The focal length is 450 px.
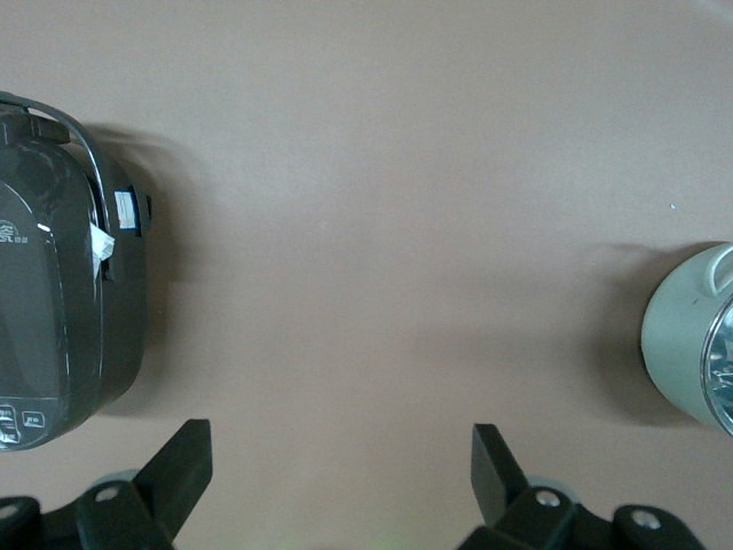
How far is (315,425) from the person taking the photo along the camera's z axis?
657 millimetres

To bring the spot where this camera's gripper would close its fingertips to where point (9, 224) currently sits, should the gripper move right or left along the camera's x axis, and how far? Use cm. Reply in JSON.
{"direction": "left", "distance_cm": 33.0}

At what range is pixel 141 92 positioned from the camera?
0.596 metres

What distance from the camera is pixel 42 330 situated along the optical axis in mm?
441

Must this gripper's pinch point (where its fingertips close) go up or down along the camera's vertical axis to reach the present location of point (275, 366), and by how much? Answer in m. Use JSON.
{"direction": "down", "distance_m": 0.063}

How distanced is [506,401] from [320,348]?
0.280m

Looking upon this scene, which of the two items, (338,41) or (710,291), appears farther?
(338,41)

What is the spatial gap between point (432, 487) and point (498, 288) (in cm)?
31.6

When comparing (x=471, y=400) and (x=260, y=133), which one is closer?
(x=260, y=133)

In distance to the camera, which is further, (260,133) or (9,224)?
(260,133)

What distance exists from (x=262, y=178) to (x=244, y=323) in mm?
207

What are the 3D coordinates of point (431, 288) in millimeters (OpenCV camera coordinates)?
(85, 11, 621)

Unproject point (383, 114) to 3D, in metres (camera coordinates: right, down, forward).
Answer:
(0.017, -0.221, 0.590)

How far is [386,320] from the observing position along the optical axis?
0.630 metres

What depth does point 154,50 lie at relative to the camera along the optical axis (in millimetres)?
588

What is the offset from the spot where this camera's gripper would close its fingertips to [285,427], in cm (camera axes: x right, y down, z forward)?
(-11.5, 15.8, 49.5)

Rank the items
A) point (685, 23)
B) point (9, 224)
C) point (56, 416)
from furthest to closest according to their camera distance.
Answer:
point (685, 23) → point (56, 416) → point (9, 224)

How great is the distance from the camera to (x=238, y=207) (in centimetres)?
61.5

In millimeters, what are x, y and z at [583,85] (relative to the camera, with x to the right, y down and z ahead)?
(279, -255, 576)

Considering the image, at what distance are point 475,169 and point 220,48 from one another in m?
0.376

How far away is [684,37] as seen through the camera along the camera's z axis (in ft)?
1.850

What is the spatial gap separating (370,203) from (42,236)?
371 millimetres

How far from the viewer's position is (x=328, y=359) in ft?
2.103

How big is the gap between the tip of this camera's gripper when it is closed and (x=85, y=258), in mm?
422

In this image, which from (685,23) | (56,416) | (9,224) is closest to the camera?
(9,224)

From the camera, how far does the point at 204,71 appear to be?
590 mm

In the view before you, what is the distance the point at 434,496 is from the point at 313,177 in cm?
50.2
